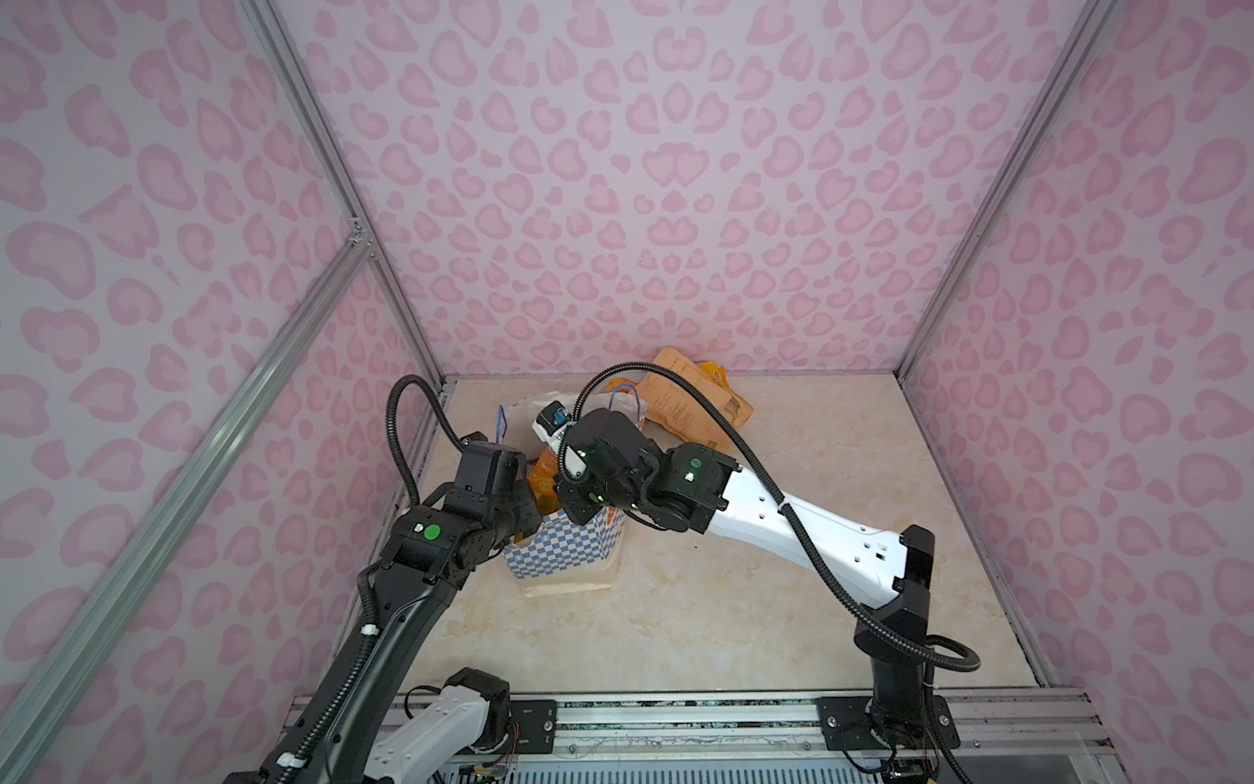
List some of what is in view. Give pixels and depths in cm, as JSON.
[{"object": "yellow orange snack behind pouch", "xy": [710, 366], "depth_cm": 117.8}, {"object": "aluminium frame strut", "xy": [351, 257], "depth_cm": 87.7}]
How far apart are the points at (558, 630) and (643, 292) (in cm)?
70.6
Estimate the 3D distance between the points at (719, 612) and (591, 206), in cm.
78.8
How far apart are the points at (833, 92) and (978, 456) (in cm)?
75.8
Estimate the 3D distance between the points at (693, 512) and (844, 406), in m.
0.837
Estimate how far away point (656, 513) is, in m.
0.491
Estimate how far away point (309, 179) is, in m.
0.817
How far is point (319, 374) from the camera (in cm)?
84.9
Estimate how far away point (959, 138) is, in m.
0.854
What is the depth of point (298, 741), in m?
0.381
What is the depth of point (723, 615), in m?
0.859
